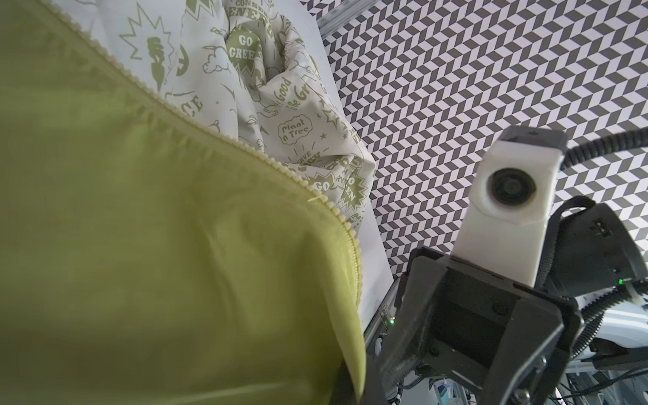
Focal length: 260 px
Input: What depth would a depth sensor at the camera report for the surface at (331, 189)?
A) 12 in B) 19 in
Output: A)
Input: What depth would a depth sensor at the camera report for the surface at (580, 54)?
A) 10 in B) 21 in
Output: B)
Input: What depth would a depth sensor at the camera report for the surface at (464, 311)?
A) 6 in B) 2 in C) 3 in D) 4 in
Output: A)
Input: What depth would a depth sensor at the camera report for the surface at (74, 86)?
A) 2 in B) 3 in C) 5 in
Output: B)
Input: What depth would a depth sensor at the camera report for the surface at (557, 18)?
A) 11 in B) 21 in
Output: B)
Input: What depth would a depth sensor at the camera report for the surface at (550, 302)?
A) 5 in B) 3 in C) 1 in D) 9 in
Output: A)
